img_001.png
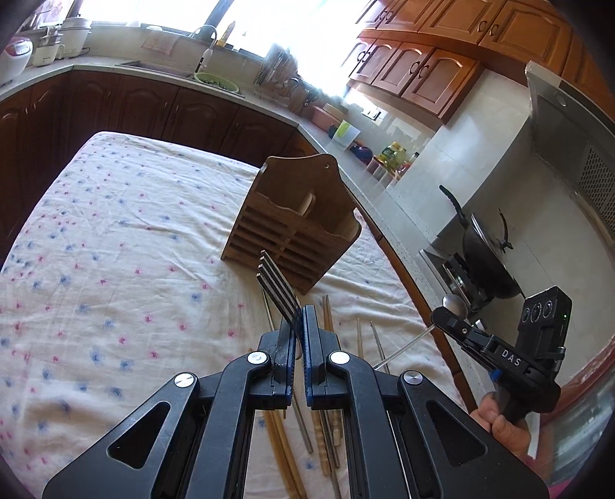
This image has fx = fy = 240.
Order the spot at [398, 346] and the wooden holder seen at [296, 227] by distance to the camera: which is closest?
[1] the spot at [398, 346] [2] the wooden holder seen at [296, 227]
2
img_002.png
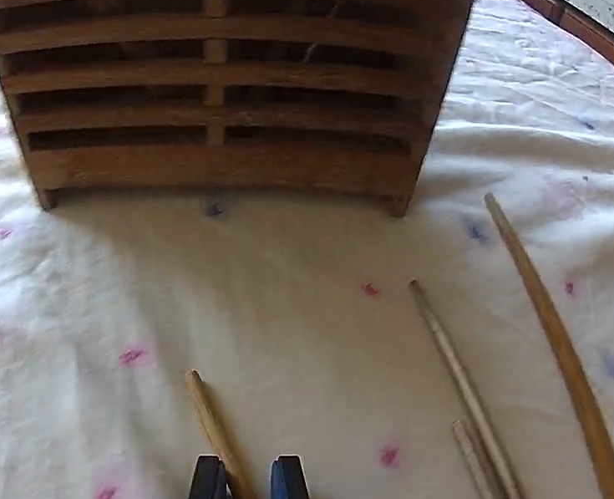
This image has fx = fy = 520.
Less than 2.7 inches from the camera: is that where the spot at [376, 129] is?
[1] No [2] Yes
1
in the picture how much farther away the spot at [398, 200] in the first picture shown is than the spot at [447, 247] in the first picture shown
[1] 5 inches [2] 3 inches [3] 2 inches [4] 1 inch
1
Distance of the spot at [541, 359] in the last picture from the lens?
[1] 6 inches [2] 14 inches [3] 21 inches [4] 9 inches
1
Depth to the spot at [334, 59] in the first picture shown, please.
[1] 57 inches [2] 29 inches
1
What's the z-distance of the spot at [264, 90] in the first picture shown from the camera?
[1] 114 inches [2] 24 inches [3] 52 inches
3
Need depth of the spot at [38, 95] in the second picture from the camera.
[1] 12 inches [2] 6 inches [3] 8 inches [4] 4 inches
2
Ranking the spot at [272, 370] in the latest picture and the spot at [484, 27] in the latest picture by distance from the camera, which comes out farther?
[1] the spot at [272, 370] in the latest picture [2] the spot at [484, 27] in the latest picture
2
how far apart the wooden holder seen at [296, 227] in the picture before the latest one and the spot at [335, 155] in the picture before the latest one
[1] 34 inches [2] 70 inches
1
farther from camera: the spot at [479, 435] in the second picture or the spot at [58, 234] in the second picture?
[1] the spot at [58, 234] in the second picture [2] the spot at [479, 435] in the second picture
1
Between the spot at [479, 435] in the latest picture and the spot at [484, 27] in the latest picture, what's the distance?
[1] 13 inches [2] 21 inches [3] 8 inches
1
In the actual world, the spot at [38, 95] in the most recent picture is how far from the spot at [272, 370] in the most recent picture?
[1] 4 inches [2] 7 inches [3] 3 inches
1
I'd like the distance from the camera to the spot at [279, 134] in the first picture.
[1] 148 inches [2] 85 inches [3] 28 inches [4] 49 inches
4
